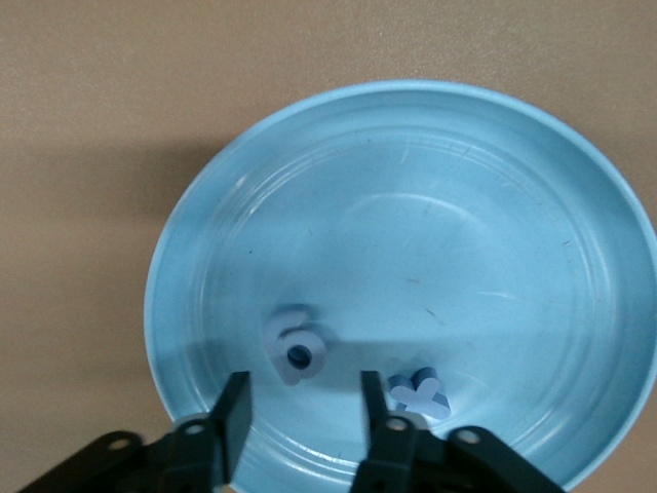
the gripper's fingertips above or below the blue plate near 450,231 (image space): Below
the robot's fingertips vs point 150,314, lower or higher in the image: Lower
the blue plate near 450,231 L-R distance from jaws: Right 0.059 m
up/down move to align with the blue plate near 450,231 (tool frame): Up 0.066 m
